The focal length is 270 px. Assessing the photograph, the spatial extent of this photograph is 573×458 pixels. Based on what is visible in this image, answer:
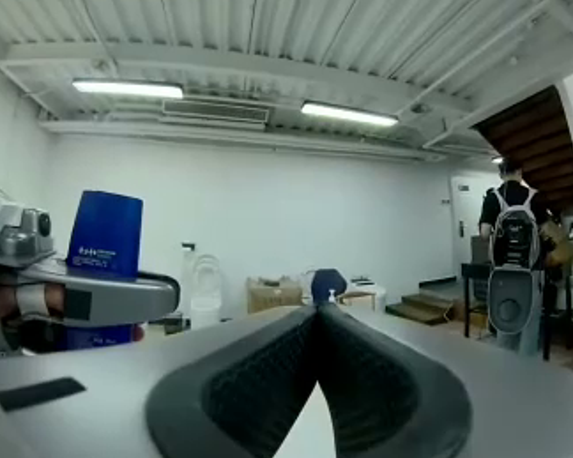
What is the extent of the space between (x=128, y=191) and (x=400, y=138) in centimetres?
433.8

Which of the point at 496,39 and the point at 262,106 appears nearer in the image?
the point at 496,39

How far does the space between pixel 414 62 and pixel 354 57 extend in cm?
63.0

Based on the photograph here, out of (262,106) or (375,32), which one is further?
(262,106)

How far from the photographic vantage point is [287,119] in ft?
11.838

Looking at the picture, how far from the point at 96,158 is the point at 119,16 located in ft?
7.463

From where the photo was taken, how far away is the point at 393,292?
420.5 centimetres

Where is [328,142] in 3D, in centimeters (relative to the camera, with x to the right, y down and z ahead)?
(57.4, -120.5, 354.9)

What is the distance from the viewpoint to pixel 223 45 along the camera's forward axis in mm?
2026

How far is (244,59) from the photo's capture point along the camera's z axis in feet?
7.030

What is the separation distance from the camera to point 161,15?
164.5 centimetres

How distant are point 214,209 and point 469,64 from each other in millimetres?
3592

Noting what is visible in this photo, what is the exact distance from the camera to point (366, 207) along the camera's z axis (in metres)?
4.130

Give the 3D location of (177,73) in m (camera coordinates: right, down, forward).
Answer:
(-1.221, -1.613, 2.479)

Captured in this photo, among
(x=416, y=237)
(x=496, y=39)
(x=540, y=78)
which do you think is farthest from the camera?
(x=416, y=237)

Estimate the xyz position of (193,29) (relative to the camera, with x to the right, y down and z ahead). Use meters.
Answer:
(-0.849, -1.648, 1.830)

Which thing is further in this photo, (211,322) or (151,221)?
(151,221)

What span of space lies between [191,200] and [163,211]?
0.411 meters

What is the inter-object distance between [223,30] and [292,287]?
273.4 centimetres

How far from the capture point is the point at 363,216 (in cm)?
411.5

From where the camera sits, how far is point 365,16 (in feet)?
5.229

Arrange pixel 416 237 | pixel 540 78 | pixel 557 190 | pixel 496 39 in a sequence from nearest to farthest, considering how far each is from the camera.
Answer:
pixel 496 39, pixel 540 78, pixel 557 190, pixel 416 237

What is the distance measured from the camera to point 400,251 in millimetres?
4242
